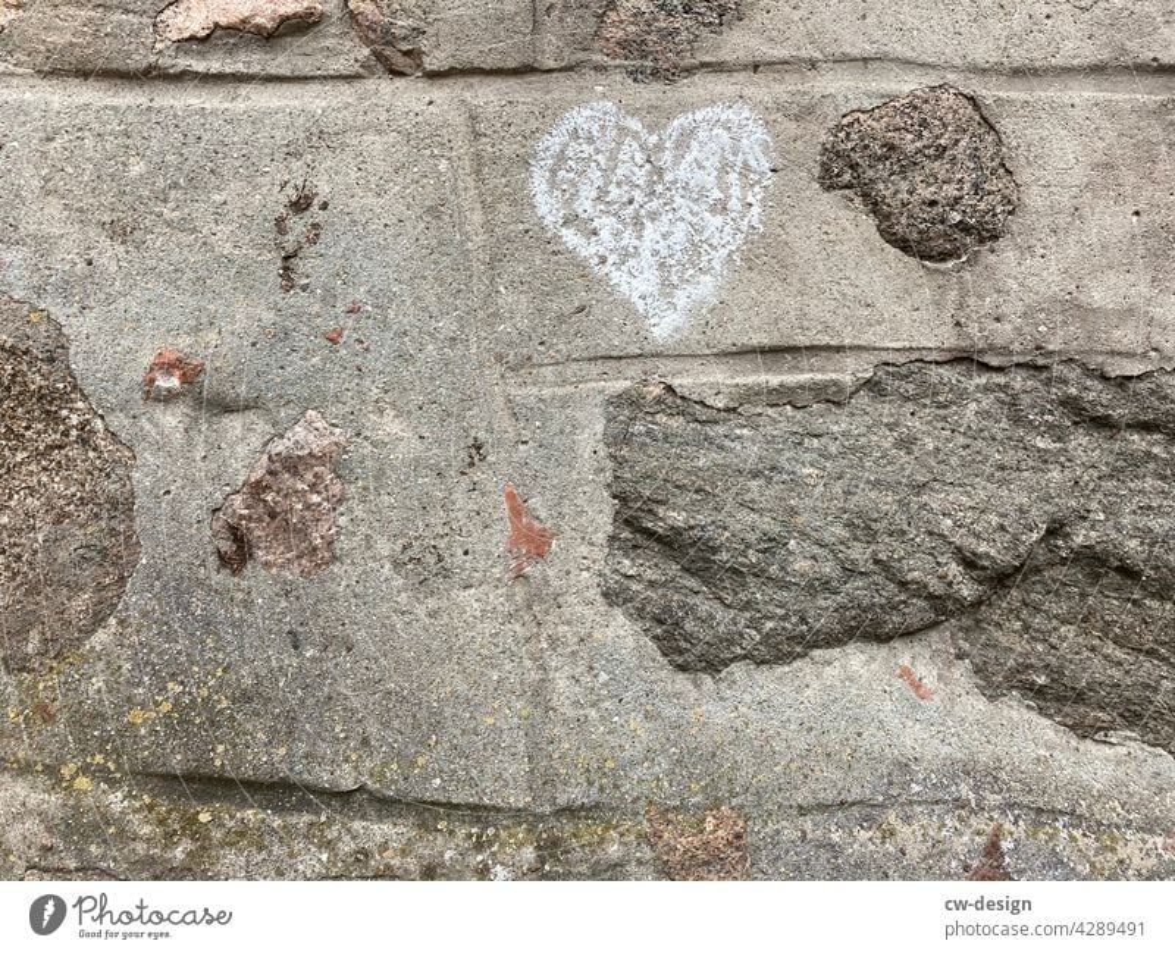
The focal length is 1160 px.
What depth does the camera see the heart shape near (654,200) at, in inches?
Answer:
27.7 in
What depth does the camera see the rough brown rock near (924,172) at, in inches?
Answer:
27.4 in
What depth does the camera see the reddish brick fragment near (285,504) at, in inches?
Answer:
27.3 in
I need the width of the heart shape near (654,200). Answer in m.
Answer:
0.139 m
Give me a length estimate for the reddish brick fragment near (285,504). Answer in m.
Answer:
0.105 m
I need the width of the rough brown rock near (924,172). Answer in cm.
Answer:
11.6 cm
